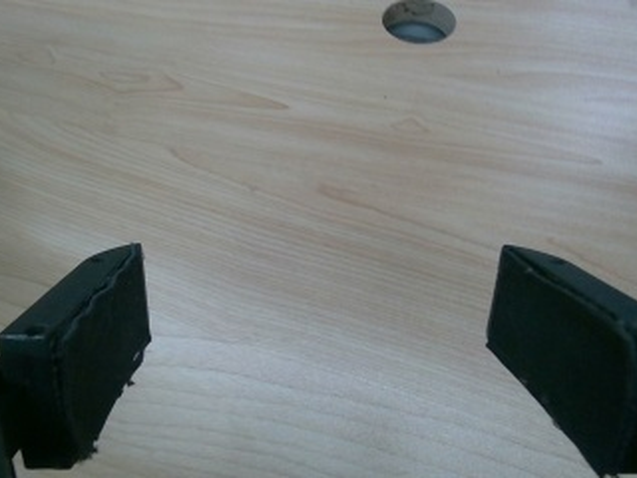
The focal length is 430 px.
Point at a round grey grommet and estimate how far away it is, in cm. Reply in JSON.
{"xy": [421, 20], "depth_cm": 30.4}
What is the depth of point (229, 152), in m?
0.255
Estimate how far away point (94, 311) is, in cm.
7.4
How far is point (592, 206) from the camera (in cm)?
22.6
